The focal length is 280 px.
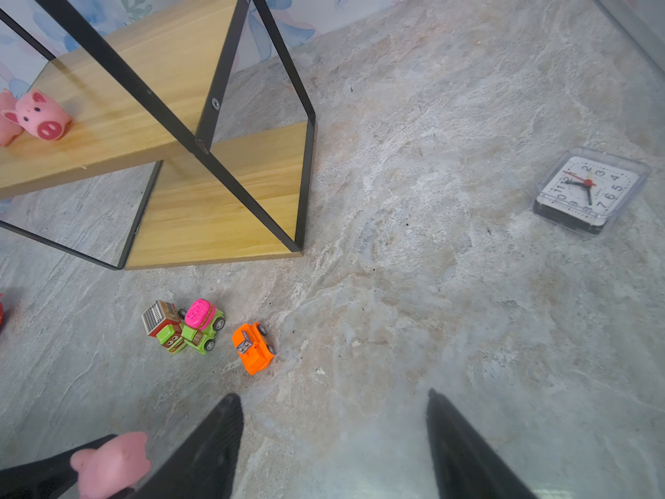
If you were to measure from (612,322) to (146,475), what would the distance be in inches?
17.07

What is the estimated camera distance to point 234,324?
0.32 meters

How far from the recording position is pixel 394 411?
238 millimetres

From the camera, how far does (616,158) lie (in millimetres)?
233

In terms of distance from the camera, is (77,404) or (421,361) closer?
(421,361)

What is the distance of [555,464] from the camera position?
0.19 meters

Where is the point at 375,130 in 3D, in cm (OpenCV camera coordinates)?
(5.7, -14.8, 37.1)

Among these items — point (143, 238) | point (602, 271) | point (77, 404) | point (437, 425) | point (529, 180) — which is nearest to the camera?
point (437, 425)

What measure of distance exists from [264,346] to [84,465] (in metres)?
0.14

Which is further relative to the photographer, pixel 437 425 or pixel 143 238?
pixel 143 238

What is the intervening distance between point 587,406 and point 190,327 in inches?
13.82

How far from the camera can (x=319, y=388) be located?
0.26 metres

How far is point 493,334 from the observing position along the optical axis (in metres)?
0.24

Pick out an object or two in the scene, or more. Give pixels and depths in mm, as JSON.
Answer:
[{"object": "small clock", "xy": [591, 190], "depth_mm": 234}]

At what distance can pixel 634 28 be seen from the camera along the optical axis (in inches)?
12.13

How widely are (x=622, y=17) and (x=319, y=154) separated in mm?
377

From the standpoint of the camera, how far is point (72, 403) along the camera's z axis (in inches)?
13.84

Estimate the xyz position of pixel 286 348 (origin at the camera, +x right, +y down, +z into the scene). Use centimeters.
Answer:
(-4.8, 9.5, 29.0)
